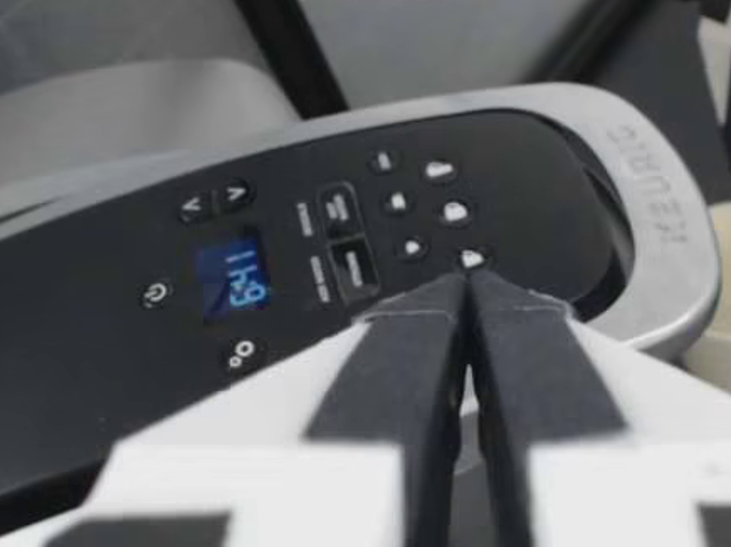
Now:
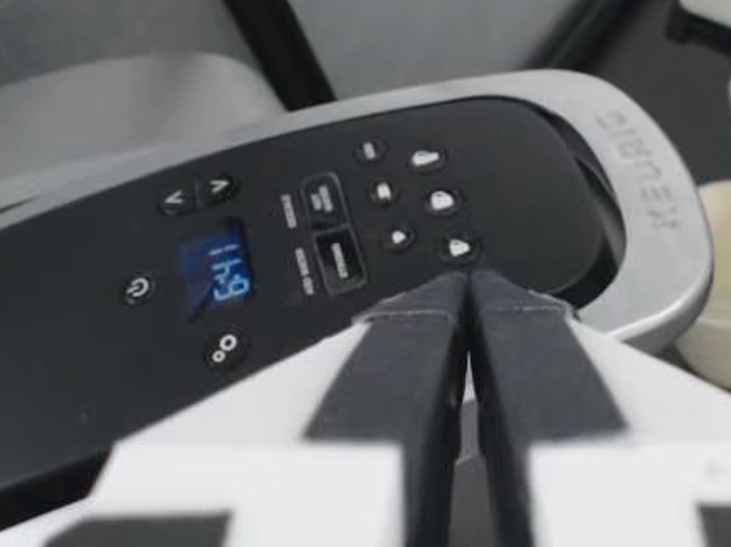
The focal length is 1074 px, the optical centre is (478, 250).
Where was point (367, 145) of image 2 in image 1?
[381, 155]
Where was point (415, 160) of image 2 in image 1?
[429, 171]
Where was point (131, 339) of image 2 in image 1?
[148, 344]
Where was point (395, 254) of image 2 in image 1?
[409, 264]
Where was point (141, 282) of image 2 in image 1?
[159, 287]
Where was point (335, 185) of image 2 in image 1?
[350, 194]
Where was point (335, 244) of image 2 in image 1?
[350, 252]
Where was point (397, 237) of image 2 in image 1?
[411, 247]
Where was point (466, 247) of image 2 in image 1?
[479, 259]
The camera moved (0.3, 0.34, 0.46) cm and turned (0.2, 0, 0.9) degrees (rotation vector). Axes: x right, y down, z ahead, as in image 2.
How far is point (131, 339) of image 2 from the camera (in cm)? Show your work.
Same point in image 1: (148, 344)
Lens distortion: small
Without the rotation = (148, 344) rotated by (-0.2, 0, -0.9) degrees = (149, 353)
Parallax in x = 149 - 131 = 18 px
Pixels from centre = 149 - 478 = -329 px
Depth = (focal length · move right - pixels from centre · move ahead) / parallax = (1074 · 0.3 - (-329) · 0.46) / 18 = (322.2 - (-151.34)) / 18 = 473.54 / 18 = 26.3 cm
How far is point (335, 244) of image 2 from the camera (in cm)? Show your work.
Same point in image 1: (350, 252)
Lens distortion: small
Without the rotation = (350, 252) rotated by (-0.2, 0, -0.9) degrees = (350, 258)
Parallax in x = 350 - 335 = 15 px
Pixels from centre = 350 - 478 = -128 px
Depth = (focal length · move right - pixels from centre · move ahead) / parallax = (1074 · 0.3 - (-128) · 0.46) / 15 = (322.2 - (-58.88)) / 15 = 381.08 / 15 = 25.4 cm
